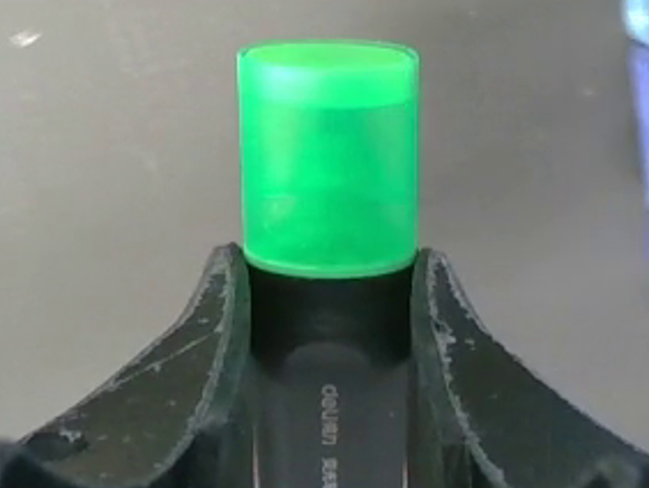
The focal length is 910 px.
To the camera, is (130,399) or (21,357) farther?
(21,357)

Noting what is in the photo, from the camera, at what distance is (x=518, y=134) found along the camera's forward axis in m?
0.222

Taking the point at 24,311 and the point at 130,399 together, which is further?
the point at 24,311

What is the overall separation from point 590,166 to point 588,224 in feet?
0.051

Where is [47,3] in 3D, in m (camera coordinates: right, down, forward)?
(-0.066, -0.058, 0.214)

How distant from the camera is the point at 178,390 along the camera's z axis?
0.308 ft

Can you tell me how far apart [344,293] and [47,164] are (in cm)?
12.4

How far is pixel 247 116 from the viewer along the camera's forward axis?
13.1 cm

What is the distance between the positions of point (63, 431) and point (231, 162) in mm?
147

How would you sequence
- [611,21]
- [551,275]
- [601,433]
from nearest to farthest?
[601,433] < [611,21] < [551,275]

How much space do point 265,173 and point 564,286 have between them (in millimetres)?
130

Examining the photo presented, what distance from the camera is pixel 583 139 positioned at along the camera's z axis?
0.222 meters

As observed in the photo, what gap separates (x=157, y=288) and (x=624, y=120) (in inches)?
5.00

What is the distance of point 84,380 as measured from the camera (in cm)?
24.9

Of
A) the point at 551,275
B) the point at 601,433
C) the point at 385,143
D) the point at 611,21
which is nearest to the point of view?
the point at 601,433

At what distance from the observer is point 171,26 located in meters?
0.215

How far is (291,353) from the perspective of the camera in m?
0.134

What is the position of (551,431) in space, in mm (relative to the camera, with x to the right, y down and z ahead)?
(20, 17, 82)

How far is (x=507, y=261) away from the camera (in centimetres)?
23.4

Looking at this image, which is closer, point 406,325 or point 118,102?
point 406,325

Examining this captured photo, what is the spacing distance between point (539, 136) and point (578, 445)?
0.506 feet

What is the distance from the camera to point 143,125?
0.224 metres

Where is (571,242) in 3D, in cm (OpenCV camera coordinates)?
(6.4, 0.0, 23.2)
